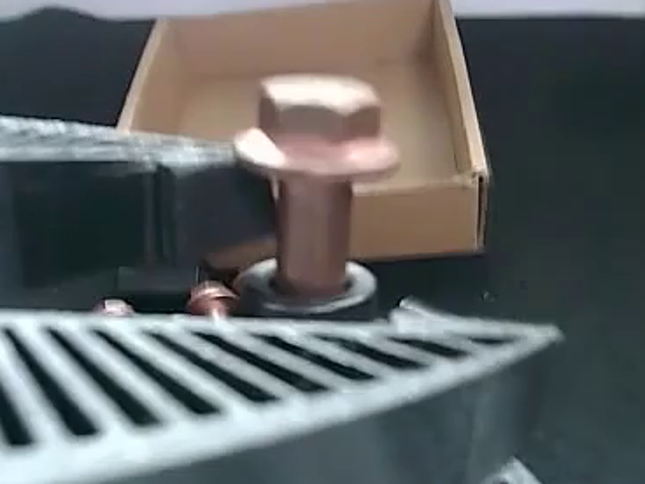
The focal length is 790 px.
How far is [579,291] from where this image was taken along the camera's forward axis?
31.8 cm

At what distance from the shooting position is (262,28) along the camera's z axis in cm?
43.3

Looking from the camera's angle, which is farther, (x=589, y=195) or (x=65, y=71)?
(x=65, y=71)

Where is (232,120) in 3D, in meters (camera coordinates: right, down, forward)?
(-0.049, -0.066, 0.434)

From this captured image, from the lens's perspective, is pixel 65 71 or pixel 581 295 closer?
pixel 581 295

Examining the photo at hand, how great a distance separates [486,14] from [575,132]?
11.5 cm

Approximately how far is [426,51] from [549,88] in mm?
70

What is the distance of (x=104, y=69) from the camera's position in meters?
0.486

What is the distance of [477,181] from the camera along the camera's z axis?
1.026ft

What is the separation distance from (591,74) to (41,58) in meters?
0.330

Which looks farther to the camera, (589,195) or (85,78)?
(85,78)

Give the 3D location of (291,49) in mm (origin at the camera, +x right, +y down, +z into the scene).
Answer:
(-17, -106, 441)

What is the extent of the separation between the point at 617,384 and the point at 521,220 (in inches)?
3.72

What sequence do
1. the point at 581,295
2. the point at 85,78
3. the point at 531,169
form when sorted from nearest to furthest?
the point at 581,295
the point at 531,169
the point at 85,78

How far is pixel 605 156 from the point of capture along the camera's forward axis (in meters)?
0.377

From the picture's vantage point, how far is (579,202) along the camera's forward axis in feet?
1.171

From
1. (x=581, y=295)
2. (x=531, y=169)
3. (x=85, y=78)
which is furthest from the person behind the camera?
(x=85, y=78)

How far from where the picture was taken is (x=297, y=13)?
1.399 feet

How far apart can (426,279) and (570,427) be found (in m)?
0.089

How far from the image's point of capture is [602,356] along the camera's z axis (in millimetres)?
293

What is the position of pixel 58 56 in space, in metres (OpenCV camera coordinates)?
(-0.165, -0.116, 0.502)

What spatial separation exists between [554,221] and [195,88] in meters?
0.214

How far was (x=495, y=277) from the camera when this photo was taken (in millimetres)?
331
